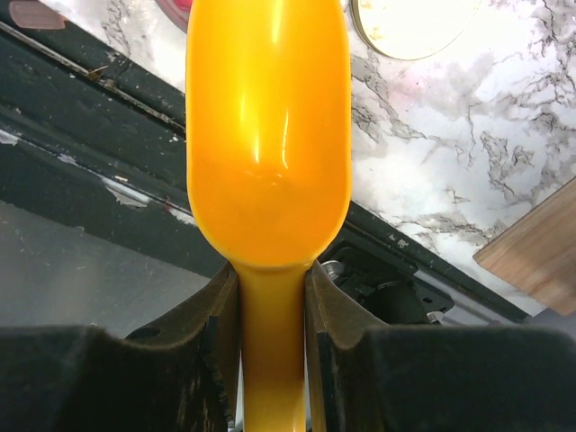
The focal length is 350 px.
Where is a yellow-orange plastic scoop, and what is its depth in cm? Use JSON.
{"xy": [268, 60], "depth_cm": 10.3}
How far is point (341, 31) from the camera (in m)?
0.110
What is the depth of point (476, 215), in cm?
35.9
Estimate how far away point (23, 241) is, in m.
0.299
